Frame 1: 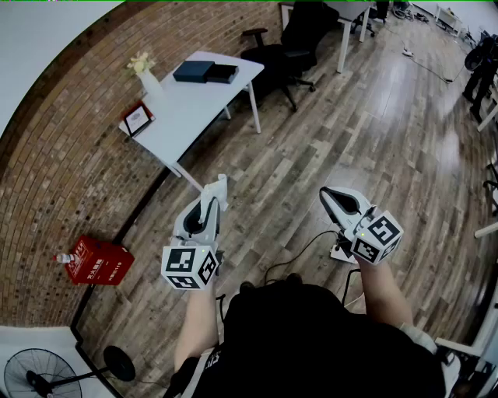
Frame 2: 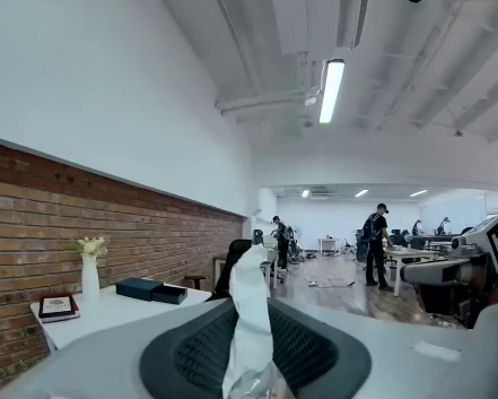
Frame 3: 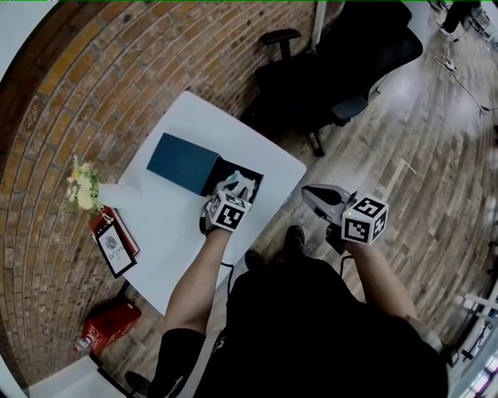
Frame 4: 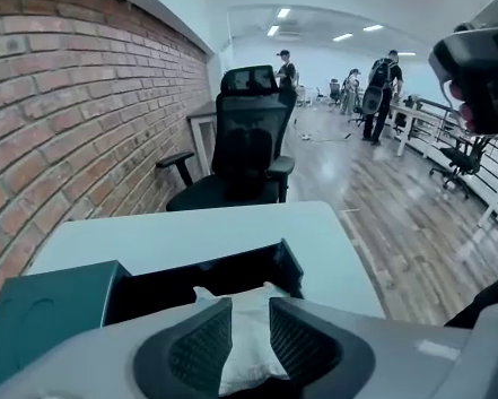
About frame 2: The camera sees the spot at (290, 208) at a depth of 579 cm.
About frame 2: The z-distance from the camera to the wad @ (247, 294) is 8 cm.
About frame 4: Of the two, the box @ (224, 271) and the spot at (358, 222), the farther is the spot at (358, 222).
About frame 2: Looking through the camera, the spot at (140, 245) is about 112 cm away.
